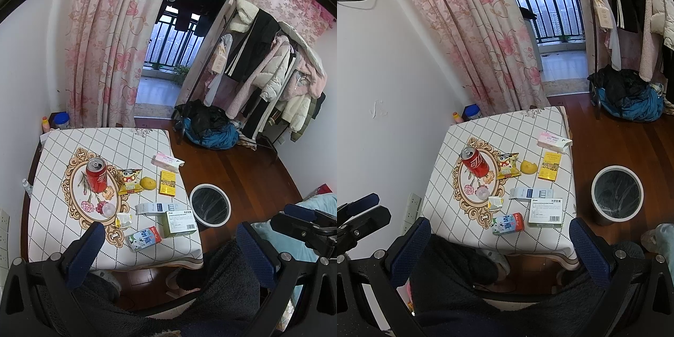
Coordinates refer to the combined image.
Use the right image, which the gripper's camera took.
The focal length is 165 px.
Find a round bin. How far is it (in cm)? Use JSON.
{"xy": [618, 195], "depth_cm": 68.9}
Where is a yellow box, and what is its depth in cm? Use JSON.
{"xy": [550, 166], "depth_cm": 51.7}
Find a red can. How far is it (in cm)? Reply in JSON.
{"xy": [475, 163], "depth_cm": 53.0}
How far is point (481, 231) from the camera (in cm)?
49.3
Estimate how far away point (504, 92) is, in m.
1.186
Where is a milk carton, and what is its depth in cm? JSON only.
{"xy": [508, 223], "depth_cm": 44.6}
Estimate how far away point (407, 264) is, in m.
0.071
